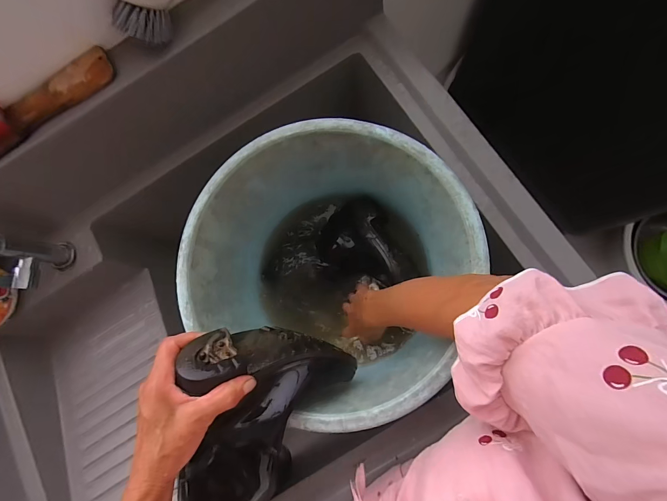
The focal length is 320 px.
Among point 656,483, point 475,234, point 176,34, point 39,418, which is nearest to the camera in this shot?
point 656,483

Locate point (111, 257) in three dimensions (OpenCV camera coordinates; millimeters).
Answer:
(-355, 11, 508)

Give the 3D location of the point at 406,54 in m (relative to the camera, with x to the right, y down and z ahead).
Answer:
(0.108, -0.289, 0.469)

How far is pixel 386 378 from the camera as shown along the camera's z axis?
38.4cm

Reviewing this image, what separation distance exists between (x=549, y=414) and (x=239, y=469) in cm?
29.5

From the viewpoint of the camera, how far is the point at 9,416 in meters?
0.46

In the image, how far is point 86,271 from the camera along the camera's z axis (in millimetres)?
489

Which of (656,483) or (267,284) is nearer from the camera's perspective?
(656,483)

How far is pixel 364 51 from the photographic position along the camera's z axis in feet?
1.55

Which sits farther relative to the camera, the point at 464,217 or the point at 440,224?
the point at 440,224

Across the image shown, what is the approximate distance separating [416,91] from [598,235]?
0.73m

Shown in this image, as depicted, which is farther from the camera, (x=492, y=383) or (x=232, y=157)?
(x=232, y=157)

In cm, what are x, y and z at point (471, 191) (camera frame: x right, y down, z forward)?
(18.8, -8.1, 43.4)

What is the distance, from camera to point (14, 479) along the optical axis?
1.424ft

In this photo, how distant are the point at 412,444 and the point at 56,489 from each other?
507mm

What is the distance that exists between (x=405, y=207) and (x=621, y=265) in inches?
27.15

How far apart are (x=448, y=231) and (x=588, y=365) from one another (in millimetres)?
234

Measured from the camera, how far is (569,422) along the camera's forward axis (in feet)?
0.50

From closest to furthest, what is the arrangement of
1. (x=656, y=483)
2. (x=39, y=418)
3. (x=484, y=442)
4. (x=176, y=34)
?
(x=656, y=483) < (x=484, y=442) < (x=176, y=34) < (x=39, y=418)

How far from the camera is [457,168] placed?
44.4 centimetres

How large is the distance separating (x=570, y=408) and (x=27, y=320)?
658 mm

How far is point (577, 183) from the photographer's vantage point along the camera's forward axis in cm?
83.7

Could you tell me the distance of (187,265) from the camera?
37.3 cm
